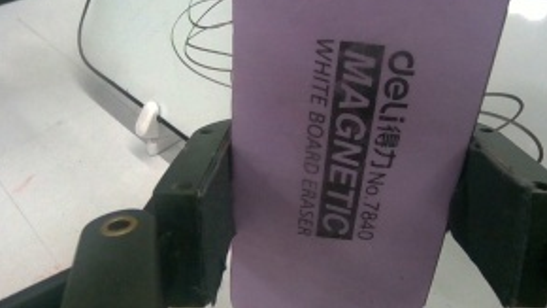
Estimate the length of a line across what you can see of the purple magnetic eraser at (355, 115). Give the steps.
Physical size ≈ 4.9 cm
Opposite edges: (232, 114), (473, 117)
Apparent size = √((473 − 232)² + (117 − 114)²) = 241 px
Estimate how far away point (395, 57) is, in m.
0.079
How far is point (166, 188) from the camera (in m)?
0.069
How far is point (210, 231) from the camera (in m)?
0.073
